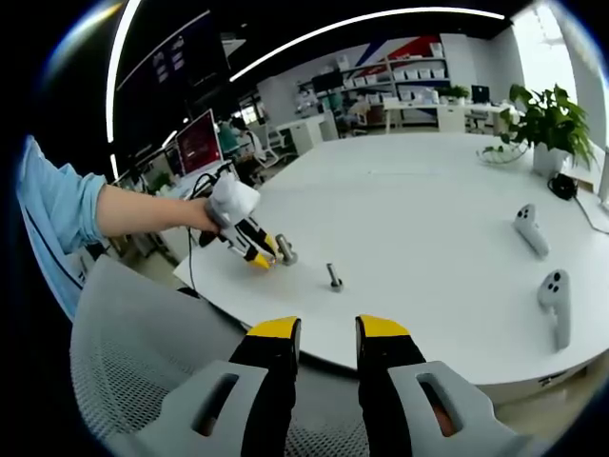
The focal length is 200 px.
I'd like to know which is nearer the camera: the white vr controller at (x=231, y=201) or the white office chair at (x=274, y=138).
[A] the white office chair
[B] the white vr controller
[B] the white vr controller
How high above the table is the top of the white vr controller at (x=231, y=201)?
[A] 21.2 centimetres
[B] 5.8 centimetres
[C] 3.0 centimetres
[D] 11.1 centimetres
[A] 21.2 centimetres
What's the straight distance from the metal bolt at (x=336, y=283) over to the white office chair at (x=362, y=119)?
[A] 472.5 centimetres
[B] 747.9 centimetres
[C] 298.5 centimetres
[A] 472.5 centimetres
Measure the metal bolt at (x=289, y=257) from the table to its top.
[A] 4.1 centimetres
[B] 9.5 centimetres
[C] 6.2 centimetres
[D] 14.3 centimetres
[C] 6.2 centimetres
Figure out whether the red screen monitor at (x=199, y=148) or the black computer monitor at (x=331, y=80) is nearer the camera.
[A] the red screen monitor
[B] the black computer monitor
[A] the red screen monitor
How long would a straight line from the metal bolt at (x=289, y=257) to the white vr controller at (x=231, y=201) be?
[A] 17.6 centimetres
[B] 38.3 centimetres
[A] 17.6 centimetres
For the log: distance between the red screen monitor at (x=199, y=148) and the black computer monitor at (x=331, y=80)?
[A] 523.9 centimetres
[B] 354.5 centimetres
[B] 354.5 centimetres
